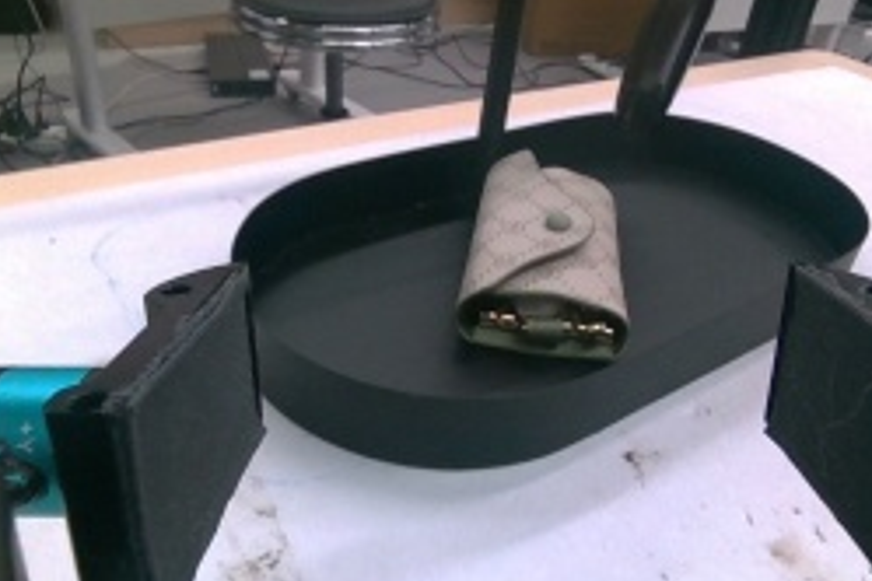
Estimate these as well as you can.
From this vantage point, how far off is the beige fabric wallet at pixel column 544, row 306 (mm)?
275
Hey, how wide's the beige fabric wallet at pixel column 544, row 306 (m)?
0.055
